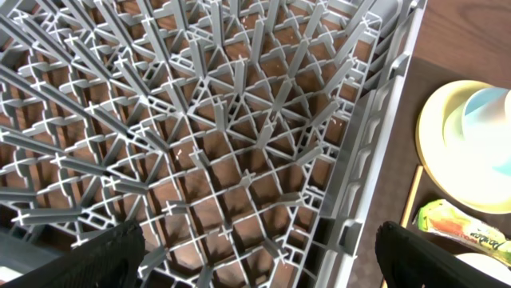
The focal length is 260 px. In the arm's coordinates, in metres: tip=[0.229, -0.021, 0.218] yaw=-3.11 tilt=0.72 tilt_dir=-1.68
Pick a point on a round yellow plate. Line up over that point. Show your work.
Round yellow plate: at (477, 186)
Going straight down, the gripper lands at: (233, 219)
Error right in the image ≈ 0.332 m
Error up in the image ≈ 0.044 m
Image right, in the arm's axes = (cos(yaw), sin(yaw)) = (cos(-3.11), sin(-3.11)) = (-1.000, -0.032)
Image up, in the arm's axes = (-sin(yaw), cos(yaw)) = (0.032, -1.000)
Move = error right · image right + error up · image up = 0.332 · (-1.000, -0.032) + 0.044 · (0.032, -1.000) = (-0.331, -0.055) m
Target = tip + move = (0.229, -0.021) + (-0.331, -0.055) = (-0.102, -0.076) m
Length of the move = √((-0.331)² + (-0.055)²) = 0.336 m
Lined up already (within 0.02 m)? 0.336 ≥ 0.02, so no
